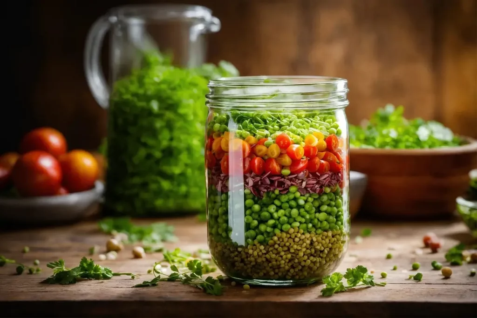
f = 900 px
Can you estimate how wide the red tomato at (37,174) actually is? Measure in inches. Just about 1.9 inches.
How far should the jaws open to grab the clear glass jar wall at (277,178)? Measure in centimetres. It's about 10.2 centimetres across.
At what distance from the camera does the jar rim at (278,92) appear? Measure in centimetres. Somewhere near 65.2 centimetres.
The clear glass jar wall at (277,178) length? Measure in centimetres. Around 15.0 centimetres, longest side.
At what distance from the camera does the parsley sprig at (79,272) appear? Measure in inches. 26.8 inches or so.
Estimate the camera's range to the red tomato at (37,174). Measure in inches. Somewhere near 33.1 inches.
